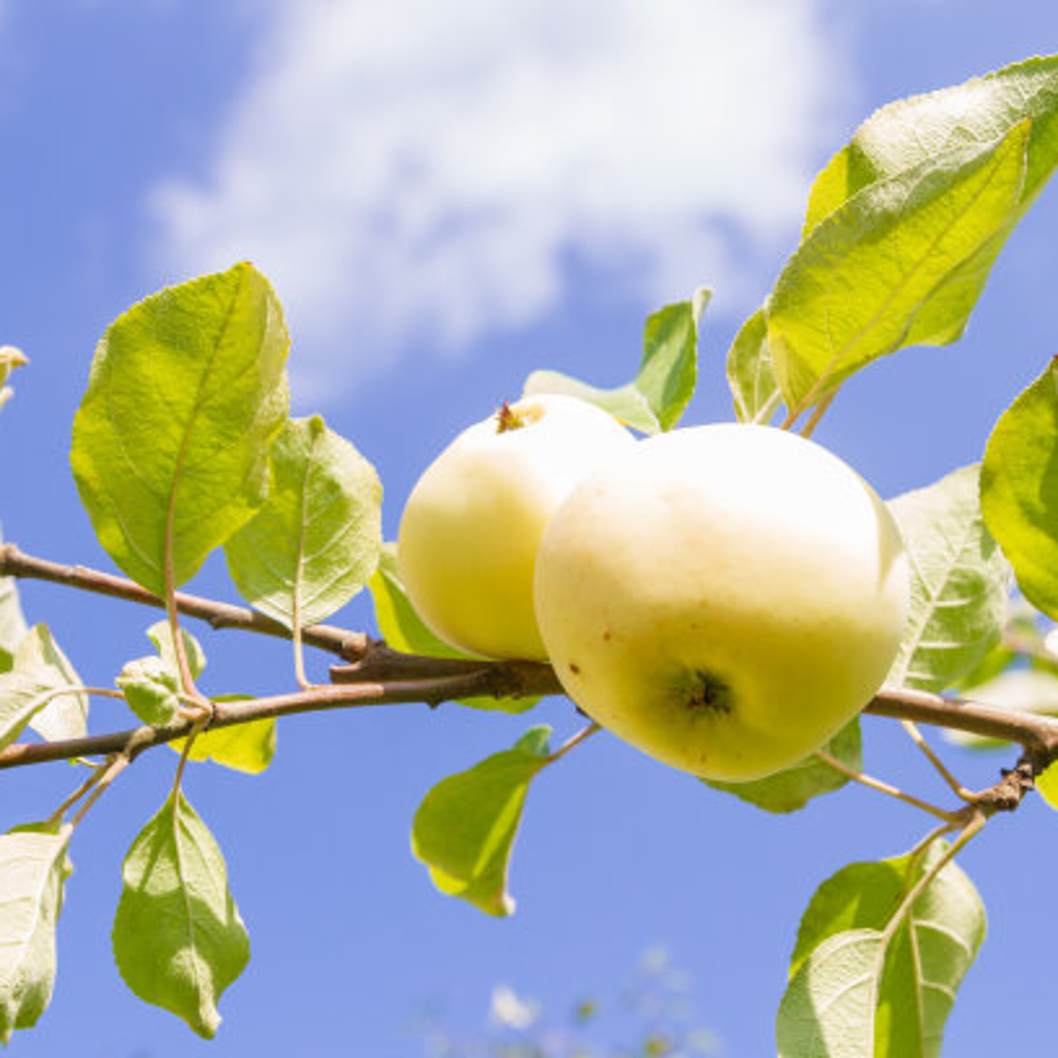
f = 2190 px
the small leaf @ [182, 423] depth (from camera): 40.9 cm
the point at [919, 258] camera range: 39.6 cm
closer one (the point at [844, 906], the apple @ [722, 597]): The apple @ [722, 597]
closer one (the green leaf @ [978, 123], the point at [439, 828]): The green leaf @ [978, 123]
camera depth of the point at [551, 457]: 43.2 cm
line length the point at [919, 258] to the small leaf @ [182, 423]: 13.8 cm
